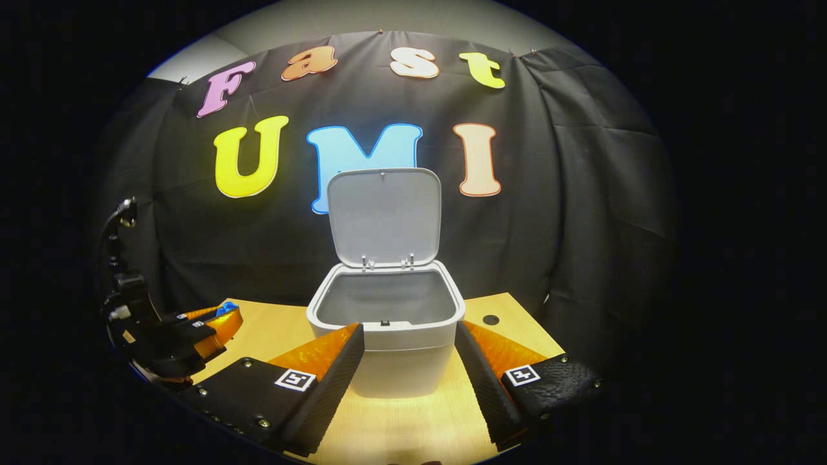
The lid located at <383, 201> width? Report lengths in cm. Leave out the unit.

20.2

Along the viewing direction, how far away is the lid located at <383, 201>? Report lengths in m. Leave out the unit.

0.349

